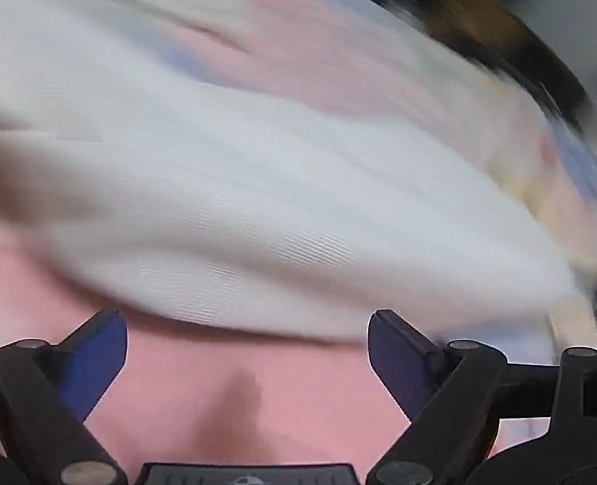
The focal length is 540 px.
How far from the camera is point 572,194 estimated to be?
78.8 centimetres

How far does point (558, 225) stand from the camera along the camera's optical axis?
664mm

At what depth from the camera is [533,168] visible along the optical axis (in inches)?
28.97

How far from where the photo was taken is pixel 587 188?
2.892 ft

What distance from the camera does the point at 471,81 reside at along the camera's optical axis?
78.5 cm

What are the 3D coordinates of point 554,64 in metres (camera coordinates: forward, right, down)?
(1.714, 0.937, -0.613)

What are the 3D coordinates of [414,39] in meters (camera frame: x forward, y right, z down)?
(0.736, 0.175, -0.292)

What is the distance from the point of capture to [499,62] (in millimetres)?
1268

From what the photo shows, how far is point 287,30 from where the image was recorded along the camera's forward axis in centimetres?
47.4

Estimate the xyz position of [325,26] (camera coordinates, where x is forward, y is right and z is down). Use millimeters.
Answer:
(540, 31, -228)

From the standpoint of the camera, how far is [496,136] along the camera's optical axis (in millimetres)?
720

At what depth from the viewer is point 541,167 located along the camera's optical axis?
2.471 feet
